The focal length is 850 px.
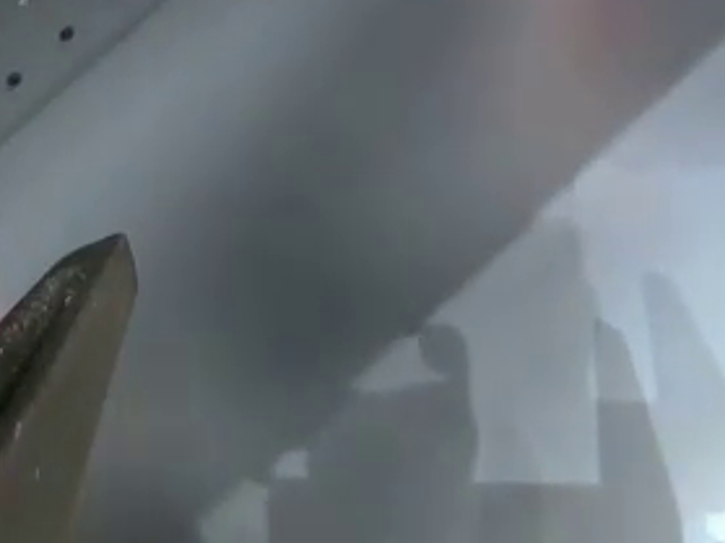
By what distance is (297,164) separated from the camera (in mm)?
282

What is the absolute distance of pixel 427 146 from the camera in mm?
273

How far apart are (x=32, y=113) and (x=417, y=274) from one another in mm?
162

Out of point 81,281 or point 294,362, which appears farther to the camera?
point 294,362

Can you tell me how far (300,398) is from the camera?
250 millimetres

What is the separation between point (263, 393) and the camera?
0.253 m

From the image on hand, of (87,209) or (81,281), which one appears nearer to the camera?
(81,281)

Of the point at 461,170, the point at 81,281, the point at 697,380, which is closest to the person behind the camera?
the point at 81,281

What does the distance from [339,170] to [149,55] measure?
9.2 centimetres

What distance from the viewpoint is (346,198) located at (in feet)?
0.895

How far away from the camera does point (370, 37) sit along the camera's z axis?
0.296 meters

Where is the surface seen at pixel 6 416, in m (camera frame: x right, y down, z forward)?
(-0.038, 0.015, 0.090)

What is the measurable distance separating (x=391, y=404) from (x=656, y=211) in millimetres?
96

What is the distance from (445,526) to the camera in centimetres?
22.5

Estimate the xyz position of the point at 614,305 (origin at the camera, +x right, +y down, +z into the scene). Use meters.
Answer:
(0.072, 0.010, 0.239)

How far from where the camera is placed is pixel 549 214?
25.5cm

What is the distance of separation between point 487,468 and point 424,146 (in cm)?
10.5

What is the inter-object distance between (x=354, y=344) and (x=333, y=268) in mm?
26

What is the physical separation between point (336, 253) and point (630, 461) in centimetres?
10.7

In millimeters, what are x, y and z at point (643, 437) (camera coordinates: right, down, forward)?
(75, 45, 222)

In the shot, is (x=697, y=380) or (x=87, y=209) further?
(x=87, y=209)

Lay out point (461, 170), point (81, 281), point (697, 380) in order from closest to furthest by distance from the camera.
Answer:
point (81, 281) < point (697, 380) < point (461, 170)

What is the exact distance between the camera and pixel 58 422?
0.327ft
